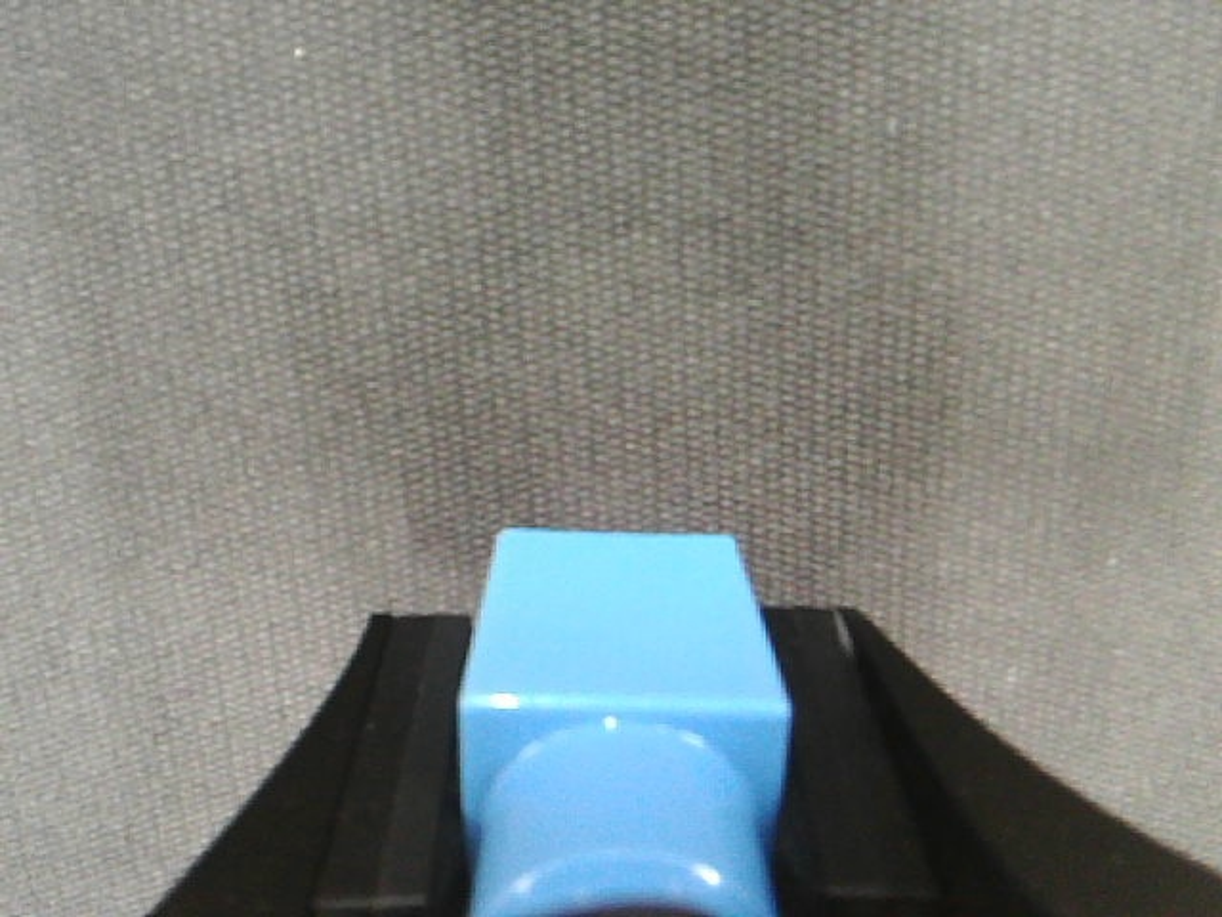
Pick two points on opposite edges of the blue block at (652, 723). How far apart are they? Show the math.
Physical size ~ 2.7 cm
Endpoints: (461, 723), (789, 723)
Apparent size = 789 - 461 = 328 px
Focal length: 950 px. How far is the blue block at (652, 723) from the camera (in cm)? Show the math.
Depth = focal length * physical size / apparent size = 950 * 2.7 / 328 = 7.8 cm
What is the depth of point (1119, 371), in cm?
14.5
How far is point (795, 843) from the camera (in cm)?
7.7
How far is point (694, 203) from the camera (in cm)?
14.2
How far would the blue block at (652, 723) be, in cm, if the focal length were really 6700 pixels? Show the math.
Depth = focal length * physical size / apparent size = 6700 * 2.7 / 328 = 55.2 cm
